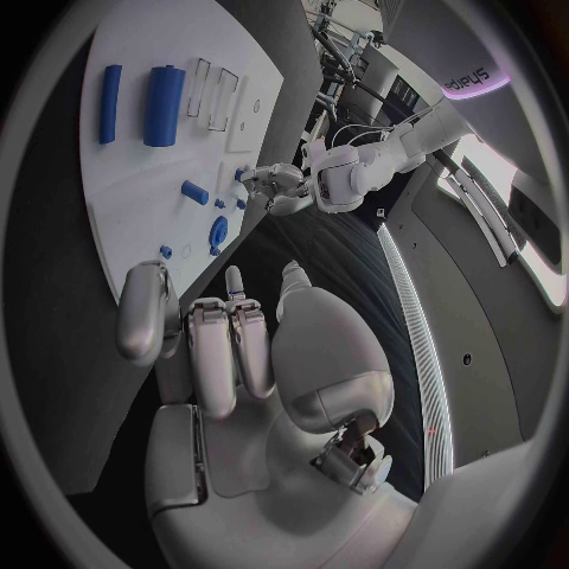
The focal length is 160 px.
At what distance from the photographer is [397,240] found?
2.037m

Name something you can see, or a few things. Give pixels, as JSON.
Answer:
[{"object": "board", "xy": [142, 178]}]

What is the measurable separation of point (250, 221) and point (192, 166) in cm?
40.4

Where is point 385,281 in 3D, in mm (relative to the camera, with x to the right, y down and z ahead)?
(1279, -27, 1690)

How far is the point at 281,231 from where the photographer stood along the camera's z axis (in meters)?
1.218

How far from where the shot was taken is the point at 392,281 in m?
1.814

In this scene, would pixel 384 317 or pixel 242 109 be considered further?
pixel 384 317

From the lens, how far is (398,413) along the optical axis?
769 mm

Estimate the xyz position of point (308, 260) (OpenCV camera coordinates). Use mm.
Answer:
(214, -143, 1173)

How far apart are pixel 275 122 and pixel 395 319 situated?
1642 millimetres

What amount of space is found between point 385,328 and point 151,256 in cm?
151.0

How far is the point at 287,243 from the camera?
117.3cm

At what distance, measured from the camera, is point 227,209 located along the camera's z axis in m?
0.349

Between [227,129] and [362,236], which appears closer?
[227,129]

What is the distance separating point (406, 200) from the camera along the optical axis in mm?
2057

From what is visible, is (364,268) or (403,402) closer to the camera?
(403,402)

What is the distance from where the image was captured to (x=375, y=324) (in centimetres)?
114.9

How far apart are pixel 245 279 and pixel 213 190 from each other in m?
0.594
